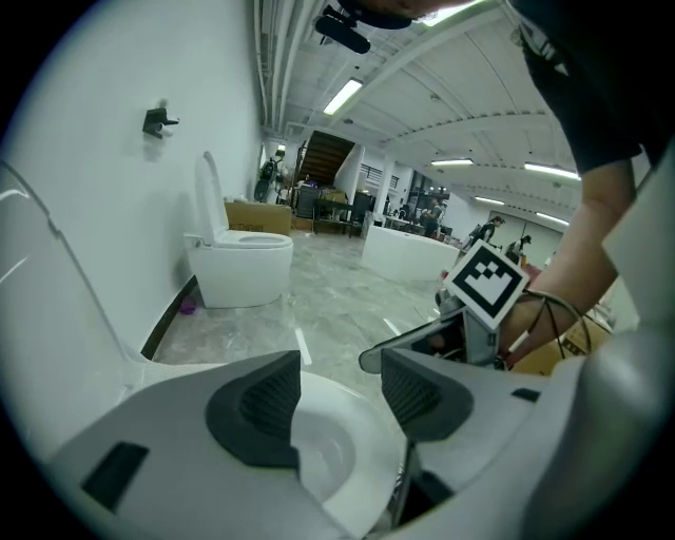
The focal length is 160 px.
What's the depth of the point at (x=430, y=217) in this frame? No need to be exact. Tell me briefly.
The point at (x=430, y=217) has a depth from the camera of 473 cm.
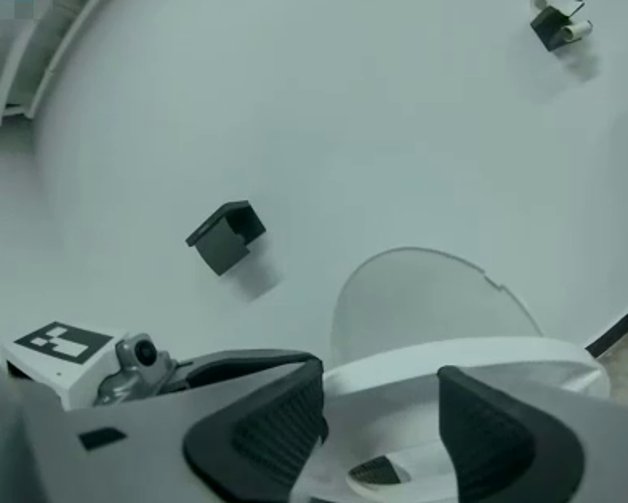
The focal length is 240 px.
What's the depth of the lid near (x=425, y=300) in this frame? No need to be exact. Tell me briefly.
The lid near (x=425, y=300) has a depth from the camera of 33 cm.
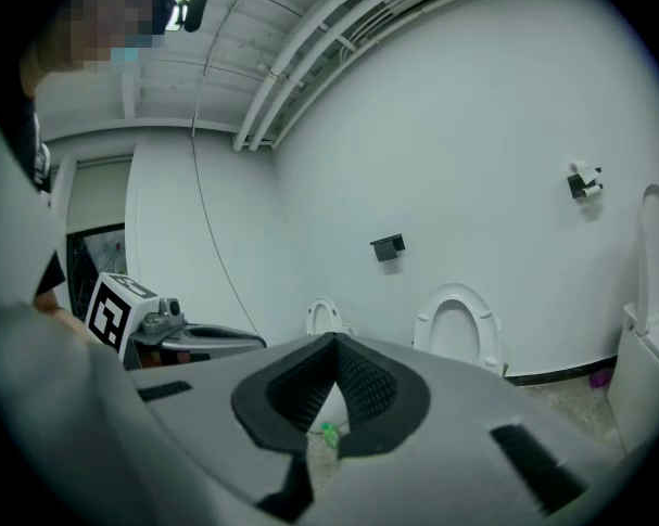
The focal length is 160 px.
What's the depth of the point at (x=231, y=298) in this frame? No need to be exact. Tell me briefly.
The point at (x=231, y=298) has a depth from the camera of 131 cm.
